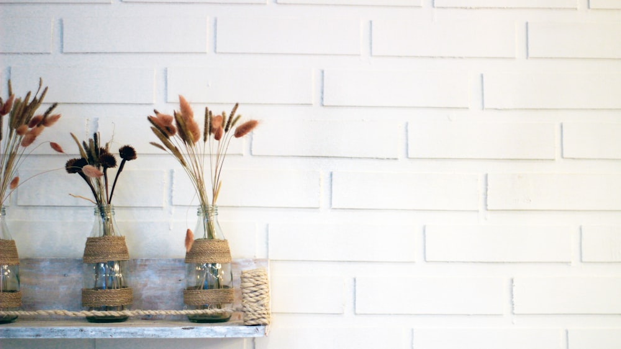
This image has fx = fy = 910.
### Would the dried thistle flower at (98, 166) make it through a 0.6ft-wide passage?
yep

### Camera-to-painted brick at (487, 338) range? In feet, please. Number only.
5

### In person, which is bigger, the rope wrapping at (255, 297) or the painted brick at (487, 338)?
painted brick

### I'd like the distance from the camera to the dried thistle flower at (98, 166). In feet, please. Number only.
5

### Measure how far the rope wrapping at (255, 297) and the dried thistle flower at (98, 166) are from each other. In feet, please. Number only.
1

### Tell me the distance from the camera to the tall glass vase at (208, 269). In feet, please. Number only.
5

